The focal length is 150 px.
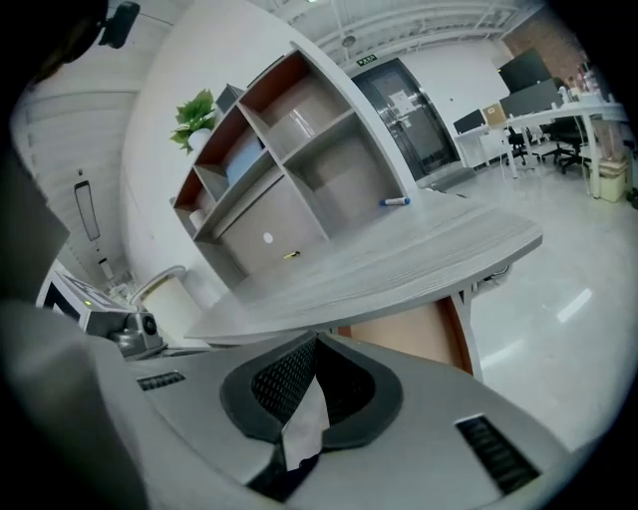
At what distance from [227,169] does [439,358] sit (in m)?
0.858

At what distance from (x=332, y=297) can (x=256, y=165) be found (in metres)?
0.468

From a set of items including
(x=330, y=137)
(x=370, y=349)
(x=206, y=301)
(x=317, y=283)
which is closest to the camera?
(x=370, y=349)

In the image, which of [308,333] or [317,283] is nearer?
[308,333]

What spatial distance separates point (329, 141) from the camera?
16.02 inches

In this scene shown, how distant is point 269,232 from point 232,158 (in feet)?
1.216

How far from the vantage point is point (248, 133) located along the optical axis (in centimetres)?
47.1

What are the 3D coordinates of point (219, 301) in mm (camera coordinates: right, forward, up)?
(-494, 654, -234)

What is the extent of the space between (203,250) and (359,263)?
0.791m

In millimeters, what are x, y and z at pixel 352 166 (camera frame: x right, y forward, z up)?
(113, 455, 294)

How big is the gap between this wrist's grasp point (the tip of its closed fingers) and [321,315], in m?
0.069

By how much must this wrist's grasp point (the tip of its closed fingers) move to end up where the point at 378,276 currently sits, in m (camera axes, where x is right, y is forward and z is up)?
(0.079, 0.068, 0.026)

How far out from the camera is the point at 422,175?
234.7cm

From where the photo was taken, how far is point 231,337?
260mm

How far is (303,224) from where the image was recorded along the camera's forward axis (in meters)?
0.599

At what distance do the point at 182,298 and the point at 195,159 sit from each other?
866 mm

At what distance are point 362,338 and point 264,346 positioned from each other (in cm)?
22.2

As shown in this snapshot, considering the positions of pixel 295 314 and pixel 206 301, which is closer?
pixel 295 314

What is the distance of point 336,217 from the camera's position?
1.795 ft

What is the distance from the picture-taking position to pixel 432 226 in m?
0.189

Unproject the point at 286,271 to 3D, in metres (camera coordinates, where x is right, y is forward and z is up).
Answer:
(-0.094, 0.431, -0.049)

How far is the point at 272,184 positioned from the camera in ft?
1.801

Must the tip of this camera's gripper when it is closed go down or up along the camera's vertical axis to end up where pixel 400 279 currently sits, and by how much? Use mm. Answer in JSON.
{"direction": "up", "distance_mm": 27}

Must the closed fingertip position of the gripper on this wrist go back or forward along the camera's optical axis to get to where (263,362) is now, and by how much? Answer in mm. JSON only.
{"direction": "back", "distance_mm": 49}

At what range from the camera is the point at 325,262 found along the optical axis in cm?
31.5

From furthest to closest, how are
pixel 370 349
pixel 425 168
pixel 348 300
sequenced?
pixel 425 168
pixel 348 300
pixel 370 349

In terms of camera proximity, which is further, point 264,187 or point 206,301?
point 206,301
